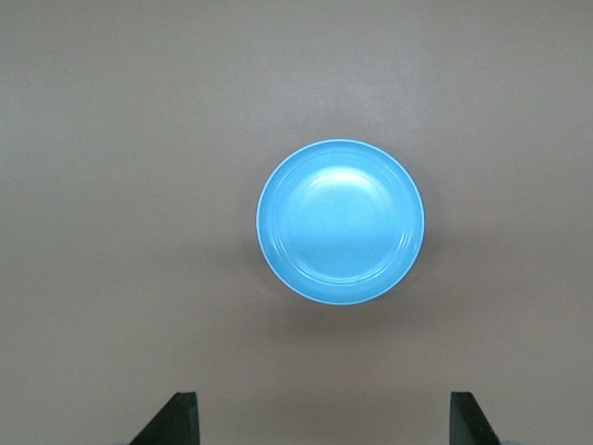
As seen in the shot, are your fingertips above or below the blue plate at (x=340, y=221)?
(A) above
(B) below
B
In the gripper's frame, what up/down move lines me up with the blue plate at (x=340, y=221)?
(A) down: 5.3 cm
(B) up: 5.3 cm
B
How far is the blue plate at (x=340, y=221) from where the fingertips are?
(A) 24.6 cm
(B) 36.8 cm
B
